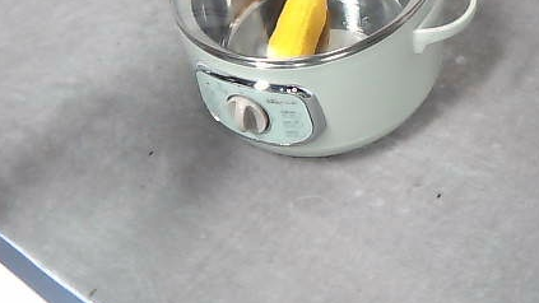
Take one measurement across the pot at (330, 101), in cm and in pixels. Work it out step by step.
Actual size ~ 21.9 cm
Edges: (185, 44), (442, 44)
Size in the image = 442 - 185 = 257 px
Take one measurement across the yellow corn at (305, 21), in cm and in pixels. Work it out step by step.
Actual size ~ 4.1 cm
Edges: (280, 12), (322, 27)
Size in the image = sqrt((322 - 280)**2 + (27 - 12)**2) = 45 px
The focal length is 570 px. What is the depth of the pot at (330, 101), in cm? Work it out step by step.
Distance from the camera = focal length * actual size / size in the image = 570 * 21.9 / 257 = 48.6 cm
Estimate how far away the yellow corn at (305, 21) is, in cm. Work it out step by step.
Distance from the camera = focal length * actual size / size in the image = 570 * 4.1 / 45 = 51.9 cm
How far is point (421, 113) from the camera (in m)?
0.570
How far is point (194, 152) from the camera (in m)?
0.585
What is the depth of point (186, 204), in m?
0.556
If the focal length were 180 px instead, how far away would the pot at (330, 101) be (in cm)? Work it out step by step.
Distance from the camera = focal length * actual size / size in the image = 180 * 21.9 / 257 = 15.3 cm
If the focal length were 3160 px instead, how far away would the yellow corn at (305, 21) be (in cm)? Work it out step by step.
Distance from the camera = focal length * actual size / size in the image = 3160 * 4.1 / 45 = 287.9 cm
